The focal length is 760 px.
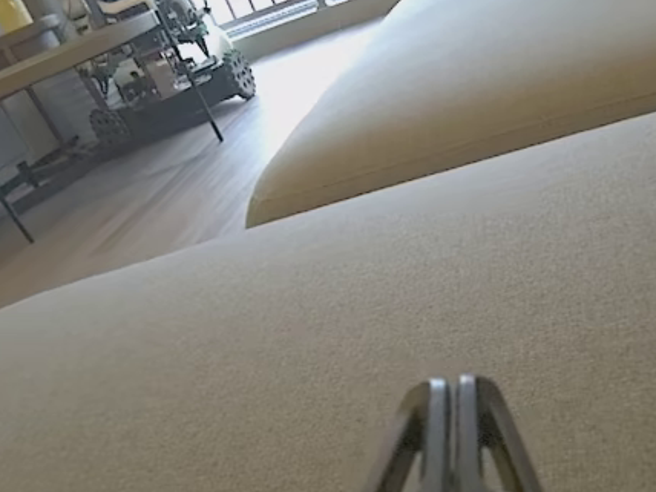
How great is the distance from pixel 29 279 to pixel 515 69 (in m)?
1.723

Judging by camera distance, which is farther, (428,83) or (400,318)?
(428,83)

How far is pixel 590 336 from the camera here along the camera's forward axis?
27.8cm

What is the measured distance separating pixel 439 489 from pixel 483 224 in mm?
327

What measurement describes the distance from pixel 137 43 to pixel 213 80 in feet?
1.026

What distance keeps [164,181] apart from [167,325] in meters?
2.168

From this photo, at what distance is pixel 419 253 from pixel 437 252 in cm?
1.0

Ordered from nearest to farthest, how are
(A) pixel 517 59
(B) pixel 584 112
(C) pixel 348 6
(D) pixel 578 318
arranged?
(D) pixel 578 318 → (B) pixel 584 112 → (A) pixel 517 59 → (C) pixel 348 6

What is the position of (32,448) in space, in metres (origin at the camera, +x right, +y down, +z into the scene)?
(-0.146, 0.102, 0.393)

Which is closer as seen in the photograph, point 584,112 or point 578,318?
point 578,318

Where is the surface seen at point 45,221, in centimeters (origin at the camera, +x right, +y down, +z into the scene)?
(-91.2, -7.0, 265.4)

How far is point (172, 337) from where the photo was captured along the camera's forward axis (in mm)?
435

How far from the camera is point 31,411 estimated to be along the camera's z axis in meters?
0.432

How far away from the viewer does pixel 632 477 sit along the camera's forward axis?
8.52 inches

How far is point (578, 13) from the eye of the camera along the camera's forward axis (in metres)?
0.848

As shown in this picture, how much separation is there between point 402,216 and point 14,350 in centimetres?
28.1

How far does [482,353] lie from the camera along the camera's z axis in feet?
0.973

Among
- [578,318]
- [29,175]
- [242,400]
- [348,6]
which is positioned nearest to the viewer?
[578,318]

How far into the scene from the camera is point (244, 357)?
0.377 metres

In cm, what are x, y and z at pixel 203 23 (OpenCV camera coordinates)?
(-48.2, -87.5, 323.8)

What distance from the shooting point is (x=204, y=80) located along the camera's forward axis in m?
3.240

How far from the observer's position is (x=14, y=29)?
3.230 metres

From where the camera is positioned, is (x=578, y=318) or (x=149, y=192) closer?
(x=578, y=318)
